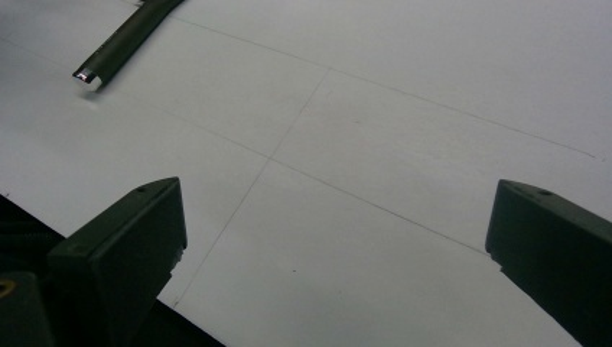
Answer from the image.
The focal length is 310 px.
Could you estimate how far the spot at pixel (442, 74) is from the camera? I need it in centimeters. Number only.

24.0

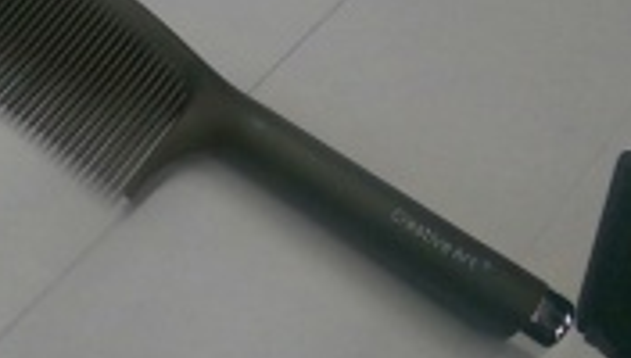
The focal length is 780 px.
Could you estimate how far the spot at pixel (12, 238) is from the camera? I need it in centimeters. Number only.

19.2

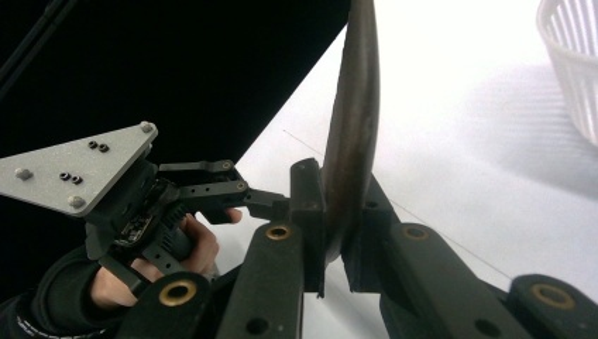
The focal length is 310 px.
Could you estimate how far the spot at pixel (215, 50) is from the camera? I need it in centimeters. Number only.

101.9

